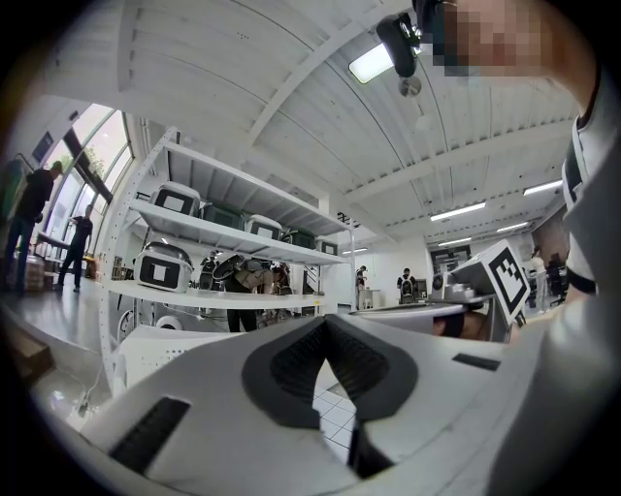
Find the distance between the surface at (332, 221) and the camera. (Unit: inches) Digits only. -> 62.5
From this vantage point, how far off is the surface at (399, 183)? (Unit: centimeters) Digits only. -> 204.4
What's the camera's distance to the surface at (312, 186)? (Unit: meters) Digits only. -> 2.172
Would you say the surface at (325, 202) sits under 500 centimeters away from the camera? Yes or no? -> Yes
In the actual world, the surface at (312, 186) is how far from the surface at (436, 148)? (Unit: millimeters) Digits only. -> 1878
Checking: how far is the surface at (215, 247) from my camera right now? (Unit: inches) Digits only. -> 45.3
